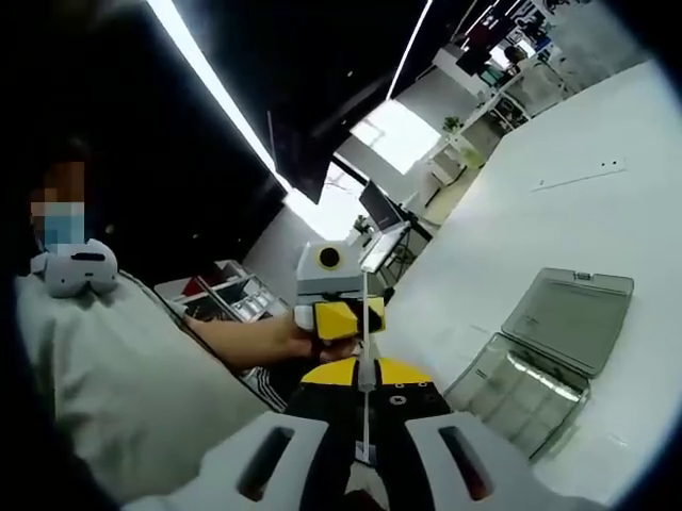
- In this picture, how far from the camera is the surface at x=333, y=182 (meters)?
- 4.181 m
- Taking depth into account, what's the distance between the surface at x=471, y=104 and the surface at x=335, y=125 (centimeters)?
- 352.8 cm
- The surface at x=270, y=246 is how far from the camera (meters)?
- 4.231 m
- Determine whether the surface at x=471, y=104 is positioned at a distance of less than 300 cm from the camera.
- nope
